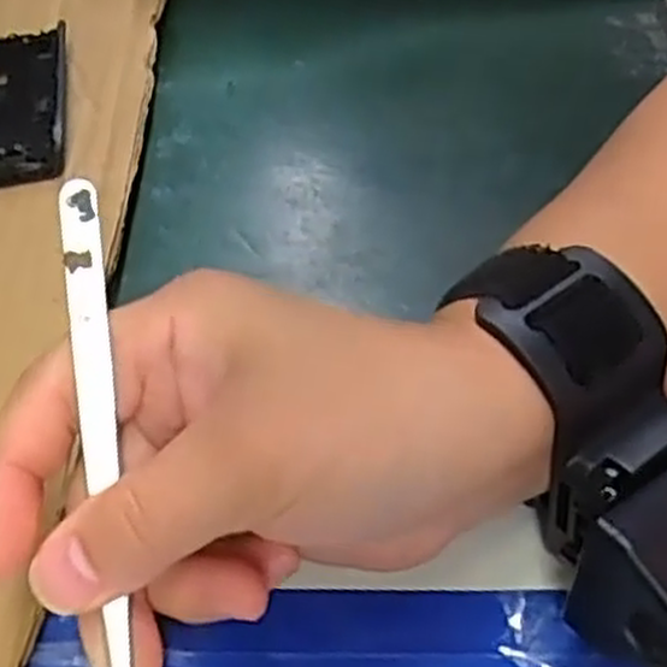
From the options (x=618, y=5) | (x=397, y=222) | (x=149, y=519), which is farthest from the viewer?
(x=618, y=5)

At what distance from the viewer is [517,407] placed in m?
0.197

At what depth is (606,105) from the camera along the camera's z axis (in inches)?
14.36

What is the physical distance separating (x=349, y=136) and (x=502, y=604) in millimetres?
181

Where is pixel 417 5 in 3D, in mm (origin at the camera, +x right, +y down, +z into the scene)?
(35, -140, 391)

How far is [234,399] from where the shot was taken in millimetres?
185

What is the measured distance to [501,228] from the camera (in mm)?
320

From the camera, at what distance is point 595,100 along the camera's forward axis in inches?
14.35

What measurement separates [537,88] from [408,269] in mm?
117

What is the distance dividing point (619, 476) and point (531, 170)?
0.156 metres

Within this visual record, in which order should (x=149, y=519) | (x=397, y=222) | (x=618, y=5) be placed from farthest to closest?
(x=618, y=5)
(x=397, y=222)
(x=149, y=519)

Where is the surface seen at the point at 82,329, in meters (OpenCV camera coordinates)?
(-0.054, -0.001, 0.198)

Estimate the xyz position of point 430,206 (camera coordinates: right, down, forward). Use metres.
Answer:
(0.034, -0.045, 0.325)

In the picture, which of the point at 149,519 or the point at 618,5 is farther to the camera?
the point at 618,5

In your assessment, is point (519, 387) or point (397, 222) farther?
point (397, 222)

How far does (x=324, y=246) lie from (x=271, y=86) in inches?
3.57

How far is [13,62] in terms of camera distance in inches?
13.60

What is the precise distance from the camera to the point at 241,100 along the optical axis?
36.3cm

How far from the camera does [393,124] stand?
351mm

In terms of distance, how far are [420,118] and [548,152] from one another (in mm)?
49

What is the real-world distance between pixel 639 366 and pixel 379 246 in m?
0.119

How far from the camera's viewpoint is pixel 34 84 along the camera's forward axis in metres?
0.340
